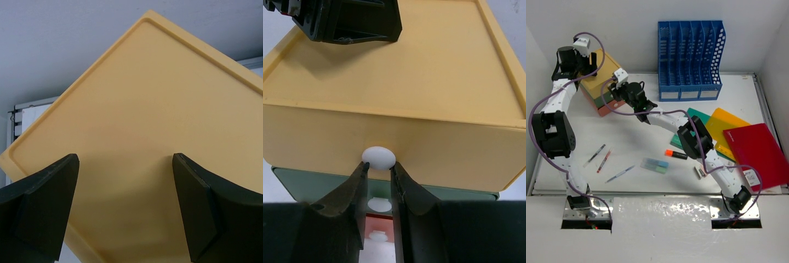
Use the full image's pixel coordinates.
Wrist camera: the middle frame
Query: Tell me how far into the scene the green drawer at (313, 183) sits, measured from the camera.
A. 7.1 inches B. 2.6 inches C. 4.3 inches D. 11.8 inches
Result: A
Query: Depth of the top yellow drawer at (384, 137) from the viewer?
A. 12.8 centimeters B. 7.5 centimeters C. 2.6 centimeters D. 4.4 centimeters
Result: A
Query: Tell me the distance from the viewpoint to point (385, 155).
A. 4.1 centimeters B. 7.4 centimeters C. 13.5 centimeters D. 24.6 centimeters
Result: C
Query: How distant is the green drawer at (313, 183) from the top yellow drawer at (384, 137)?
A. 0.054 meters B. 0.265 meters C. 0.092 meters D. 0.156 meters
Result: C
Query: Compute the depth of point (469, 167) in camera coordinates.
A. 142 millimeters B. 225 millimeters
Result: A
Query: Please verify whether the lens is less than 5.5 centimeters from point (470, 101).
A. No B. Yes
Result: A
